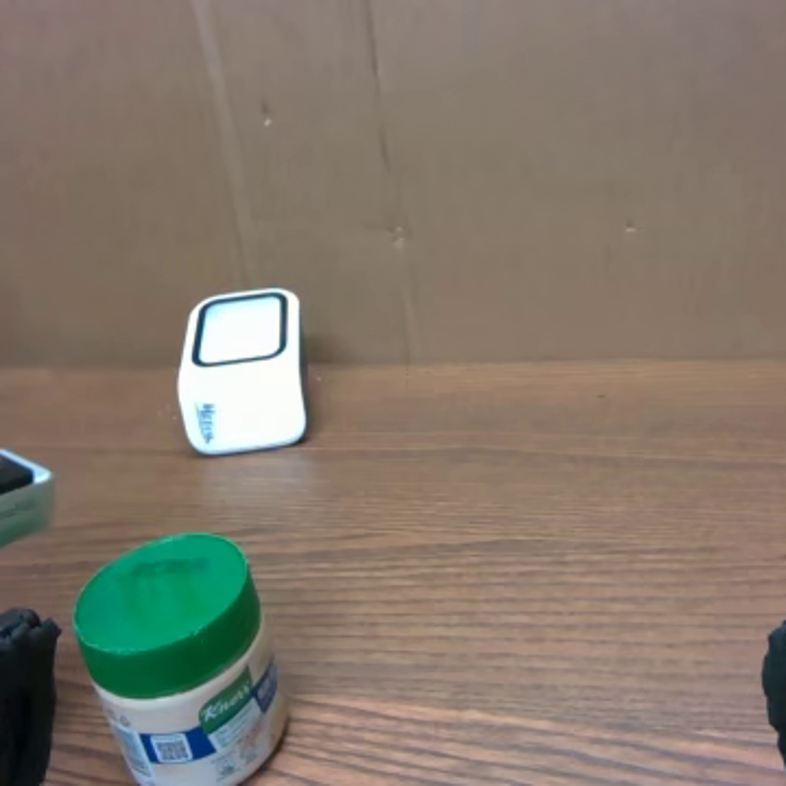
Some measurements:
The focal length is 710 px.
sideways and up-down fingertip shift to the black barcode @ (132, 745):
Left by 4.3 inches, then down by 6.1 inches.
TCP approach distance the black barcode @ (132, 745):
4.3 inches.
